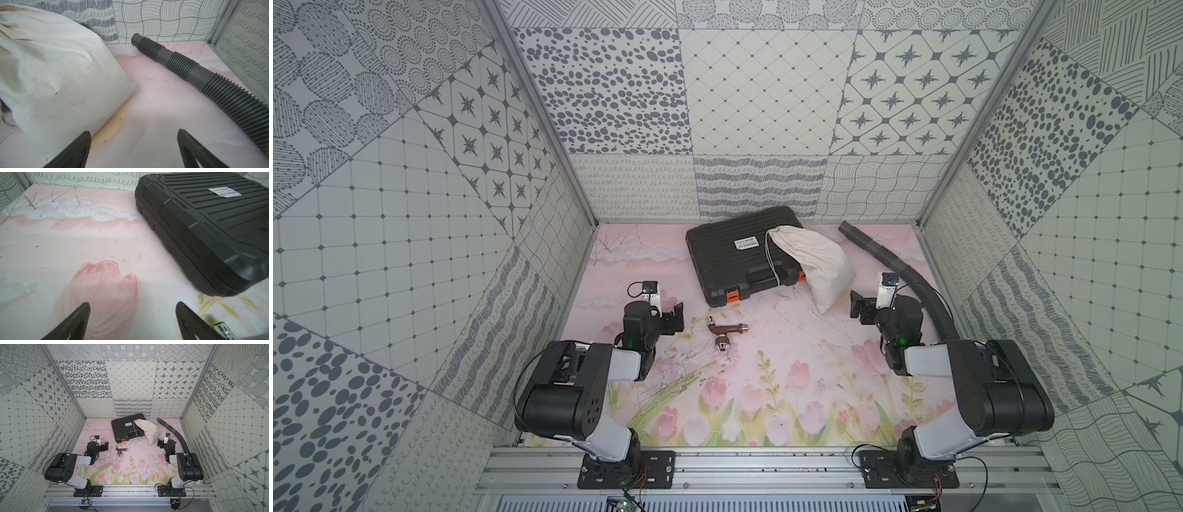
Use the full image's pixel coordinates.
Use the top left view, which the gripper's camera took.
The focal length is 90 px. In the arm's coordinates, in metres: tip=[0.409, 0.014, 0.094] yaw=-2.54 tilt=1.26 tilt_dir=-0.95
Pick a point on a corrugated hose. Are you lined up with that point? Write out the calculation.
Corrugated hose: at (178, 62)
Spot straight below the gripper: (136, 153)
Error right in the image ≈ 0.108 m
Error up in the image ≈ 0.164 m
Image right, in the arm's axes = (cos(yaw), sin(yaw)) = (cos(-2.54), sin(-2.54)) = (-0.824, -0.566)
Image up, in the arm's axes = (-sin(yaw), cos(yaw)) = (0.566, -0.824)
Move = error right · image right + error up · image up = 0.108 · (-0.824, -0.566) + 0.164 · (0.566, -0.824) = (0.004, -0.196) m
Goal = tip + move = (0.409, 0.014) + (0.004, -0.196) = (0.413, -0.182) m
Length of the move = √(0.004² + (-0.196)²) = 0.196 m
Lined up (within 0.02 m)? 0.196 ≥ 0.02, so no
